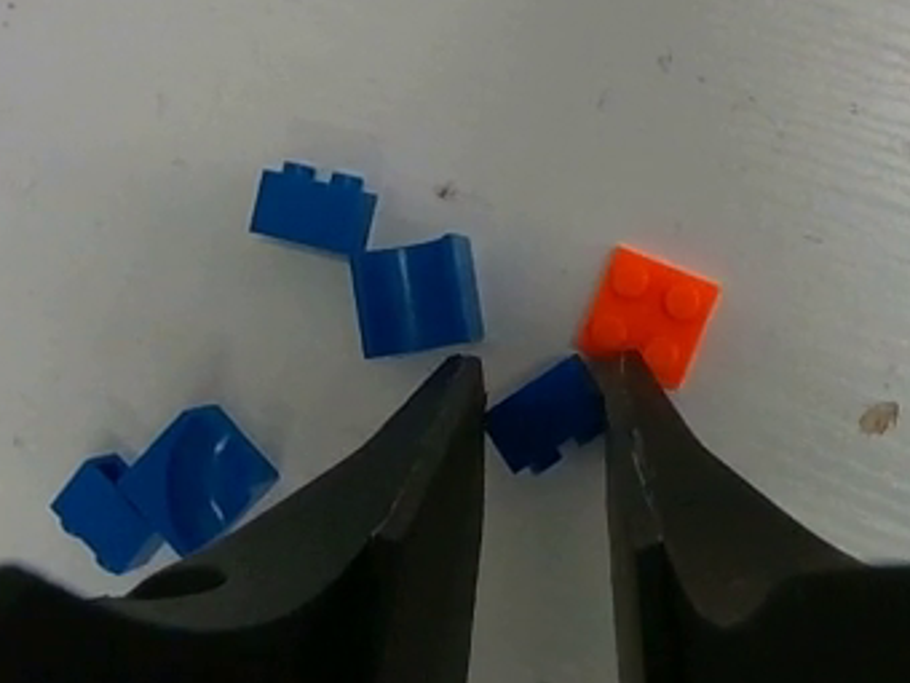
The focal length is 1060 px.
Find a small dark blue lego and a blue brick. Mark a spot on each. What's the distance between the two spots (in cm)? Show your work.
Small dark blue lego: pixel (547, 419), depth ≈ 15.1 cm
Blue brick: pixel (314, 207), depth ≈ 15.5 cm
Offset in the image plane ≈ 4.6 cm
Depth offset = 15.5 - 15.1 = 0.4 cm
Total distance = √(offset in the image plane² + depth offset²) = √(4.6² + 0.4²) = 4.6 cm
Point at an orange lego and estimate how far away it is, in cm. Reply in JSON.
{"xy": [651, 317], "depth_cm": 15.1}
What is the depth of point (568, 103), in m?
0.156
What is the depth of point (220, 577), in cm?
7.4
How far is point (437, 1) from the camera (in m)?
0.160
